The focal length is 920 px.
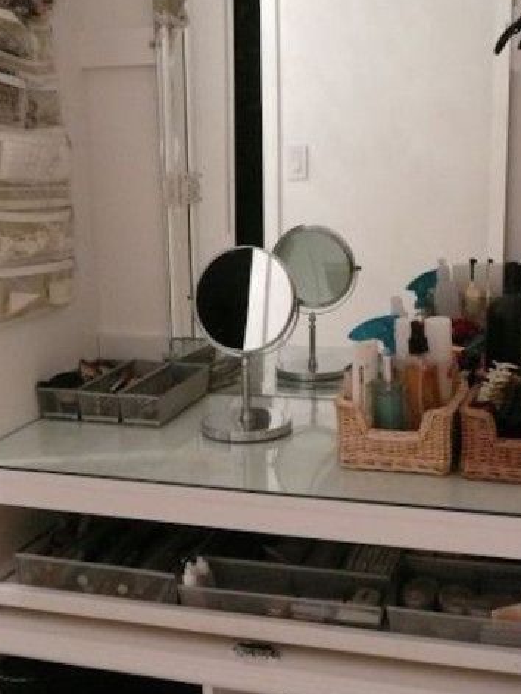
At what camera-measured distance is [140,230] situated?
1863mm

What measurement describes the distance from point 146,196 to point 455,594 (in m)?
0.97

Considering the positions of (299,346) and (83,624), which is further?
(299,346)

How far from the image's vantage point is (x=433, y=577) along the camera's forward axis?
1448 mm

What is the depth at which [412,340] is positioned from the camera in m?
1.39

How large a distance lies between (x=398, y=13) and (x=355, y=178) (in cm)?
29

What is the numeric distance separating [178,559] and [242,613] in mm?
188

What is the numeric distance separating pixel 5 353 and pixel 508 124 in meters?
0.95

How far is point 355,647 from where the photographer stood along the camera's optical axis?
1.31m

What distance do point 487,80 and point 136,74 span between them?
66 centimetres

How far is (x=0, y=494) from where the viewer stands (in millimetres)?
1435

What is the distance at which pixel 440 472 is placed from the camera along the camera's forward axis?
132 cm

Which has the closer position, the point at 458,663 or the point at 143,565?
the point at 458,663

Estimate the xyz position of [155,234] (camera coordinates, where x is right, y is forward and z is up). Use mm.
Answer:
(-209, 1858, 223)

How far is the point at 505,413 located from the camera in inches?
50.7

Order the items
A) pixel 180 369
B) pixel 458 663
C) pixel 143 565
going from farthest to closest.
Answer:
pixel 180 369, pixel 143 565, pixel 458 663

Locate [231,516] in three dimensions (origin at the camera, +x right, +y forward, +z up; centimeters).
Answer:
(-4, 131, -24)

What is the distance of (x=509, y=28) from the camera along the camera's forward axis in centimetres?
138

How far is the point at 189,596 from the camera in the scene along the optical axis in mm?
1412

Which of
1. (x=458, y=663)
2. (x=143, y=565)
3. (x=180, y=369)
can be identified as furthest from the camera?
(x=180, y=369)

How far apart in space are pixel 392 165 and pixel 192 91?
0.42 metres

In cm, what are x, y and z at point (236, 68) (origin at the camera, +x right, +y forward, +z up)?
(-5, 177, 52)

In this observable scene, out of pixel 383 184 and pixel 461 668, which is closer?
pixel 461 668
